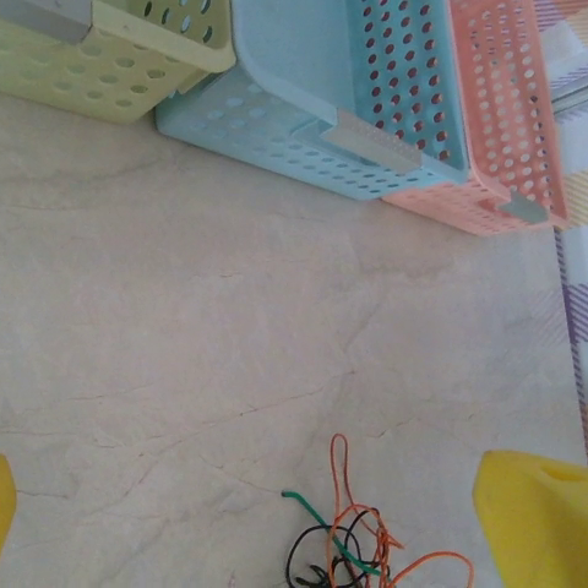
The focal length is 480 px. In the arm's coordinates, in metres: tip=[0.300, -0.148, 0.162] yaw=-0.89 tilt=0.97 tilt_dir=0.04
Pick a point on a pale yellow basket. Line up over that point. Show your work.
Pale yellow basket: at (146, 49)
Where the gripper would land: (15, 452)
Offset right in the image ≈ 0.007 m
Offset up in the image ≈ 0.146 m
Image right, in the arm's axes = (cos(yaw), sin(yaw)) = (cos(-0.89), sin(-0.89)) = (0.629, -0.777)
Image up, in the arm's axes = (-sin(yaw), cos(yaw)) = (0.777, 0.629)
Move = offset right × image right + offset up × image up = 0.007 × (0.629, -0.777) + 0.146 × (0.777, 0.629) = (0.118, 0.086) m
Target = tip + move = (0.300, -0.148) + (0.118, 0.086) = (0.418, -0.062) m
Length of the move = √(0.118² + 0.086²) = 0.146 m
Lined up before the move (within 0.02 m)? 0.146 ≥ 0.02, so no
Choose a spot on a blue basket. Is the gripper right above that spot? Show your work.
Blue basket: at (348, 92)
Where the gripper would land: (15, 452)
Offset right in the image ≈ 0.225 m
Offset up in the image ≈ 0.273 m
Image right, in the arm's axes = (cos(yaw), sin(yaw)) = (cos(-0.89), sin(-0.89)) = (0.629, -0.777)
Image up, in the arm's axes = (-sin(yaw), cos(yaw)) = (0.777, 0.629)
Move = offset right × image right + offset up × image up = 0.225 × (0.629, -0.777) + 0.273 × (0.777, 0.629) = (0.354, -0.003) m
Target = tip + move = (0.300, -0.148) + (0.354, -0.003) = (0.654, -0.151) m
Length of the move = √(0.354² + (-0.003)²) = 0.354 m
Lined up (within 0.02 m)? 0.354 ≥ 0.02, so no
